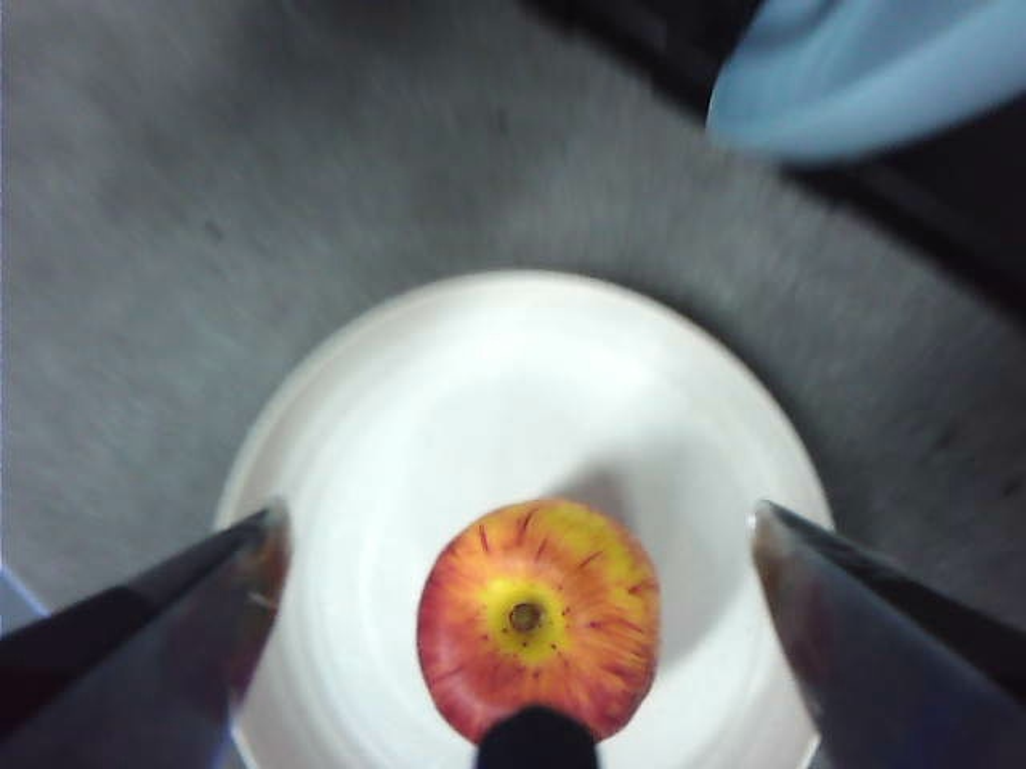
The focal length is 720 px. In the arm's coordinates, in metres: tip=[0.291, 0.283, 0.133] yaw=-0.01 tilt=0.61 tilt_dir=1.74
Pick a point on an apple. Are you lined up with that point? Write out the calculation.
Apple: at (539, 638)
Spot straight below the gripper: (549, 531)
Error right in the picture ≈ -0.003 m
Error up in the picture ≈ -0.027 m
Picture right, in the arm's axes = (cos(yaw), sin(yaw)) = (cos(-0.01), sin(-0.01)) = (1.000, -0.010)
Picture up, in the arm's axes = (-sin(yaw), cos(yaw)) = (0.010, 1.000)
Move = error right * picture right + error up * picture up = -0.003 * (1.000, -0.010) + (-0.027) * (0.010, 1.000) = (-0.003, -0.027) m
Goal = tip + move = (0.291, 0.283) + (-0.003, -0.027) = (0.288, 0.256) m
Distance to move = sqrt((-0.003)^2 + (-0.027)^2) = 0.027 m
Lined up (within 0.02 m)? 0.027 >= 0.02, so no
